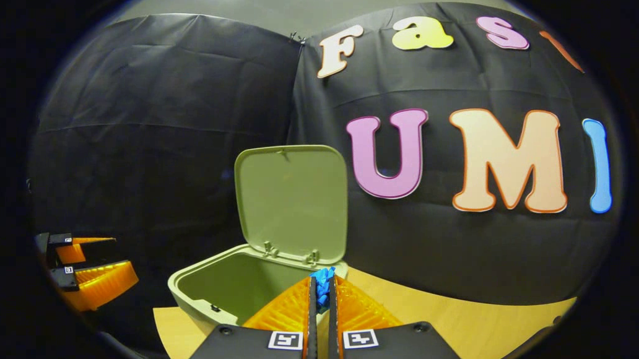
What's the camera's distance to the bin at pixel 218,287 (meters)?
0.232 m.

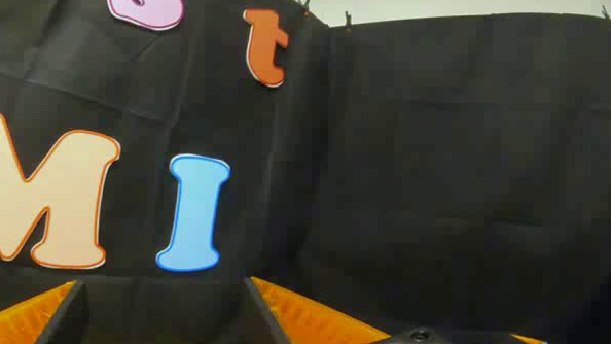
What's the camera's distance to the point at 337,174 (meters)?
0.820 m.

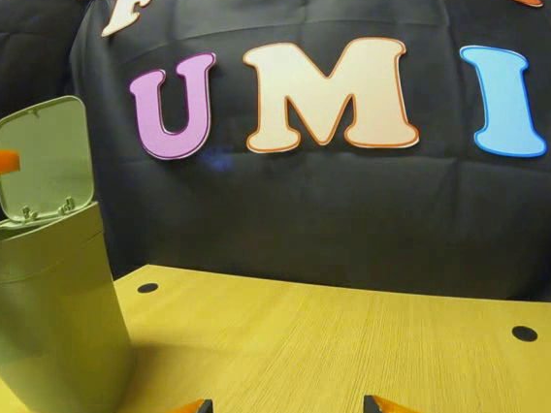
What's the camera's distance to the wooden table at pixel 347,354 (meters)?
0.399 m.

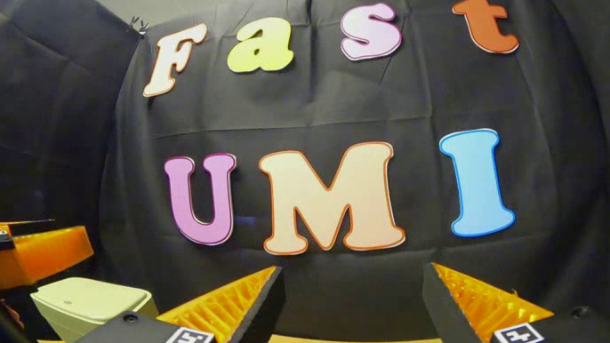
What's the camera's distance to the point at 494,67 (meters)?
0.661 m.

